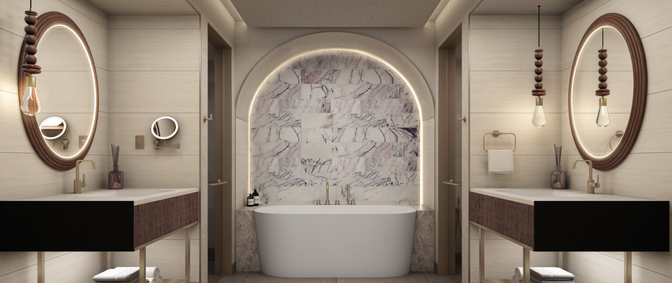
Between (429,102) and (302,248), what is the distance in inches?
77.8

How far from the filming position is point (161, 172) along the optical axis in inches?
114

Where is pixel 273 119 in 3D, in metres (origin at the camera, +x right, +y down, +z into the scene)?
(-0.71, -0.25, 4.27)

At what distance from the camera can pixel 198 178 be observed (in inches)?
115

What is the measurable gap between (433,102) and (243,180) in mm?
2184

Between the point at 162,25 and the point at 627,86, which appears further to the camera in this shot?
the point at 162,25

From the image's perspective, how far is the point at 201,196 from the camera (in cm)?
299

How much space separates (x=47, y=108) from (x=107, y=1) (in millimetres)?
912

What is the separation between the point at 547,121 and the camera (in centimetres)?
291

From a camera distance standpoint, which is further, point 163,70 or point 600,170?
point 163,70

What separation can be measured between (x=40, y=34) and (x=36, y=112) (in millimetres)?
536

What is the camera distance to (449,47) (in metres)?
3.86

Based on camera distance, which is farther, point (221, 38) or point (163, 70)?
point (221, 38)

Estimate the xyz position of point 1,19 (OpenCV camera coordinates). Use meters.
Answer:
(-1.65, -0.60, 1.87)

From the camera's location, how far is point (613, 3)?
2.34 metres

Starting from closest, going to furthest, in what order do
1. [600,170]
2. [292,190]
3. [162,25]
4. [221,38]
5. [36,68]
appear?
[36,68] < [600,170] < [162,25] < [221,38] < [292,190]

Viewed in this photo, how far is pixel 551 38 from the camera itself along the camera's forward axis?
285 centimetres

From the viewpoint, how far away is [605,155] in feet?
7.82

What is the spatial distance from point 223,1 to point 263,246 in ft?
7.75

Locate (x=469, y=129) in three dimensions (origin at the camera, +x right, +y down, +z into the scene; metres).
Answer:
(1.06, -0.10, 3.00)

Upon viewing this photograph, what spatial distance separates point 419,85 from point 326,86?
3.39ft

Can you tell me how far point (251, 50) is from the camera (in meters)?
4.02

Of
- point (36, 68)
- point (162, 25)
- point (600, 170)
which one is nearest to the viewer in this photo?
point (36, 68)
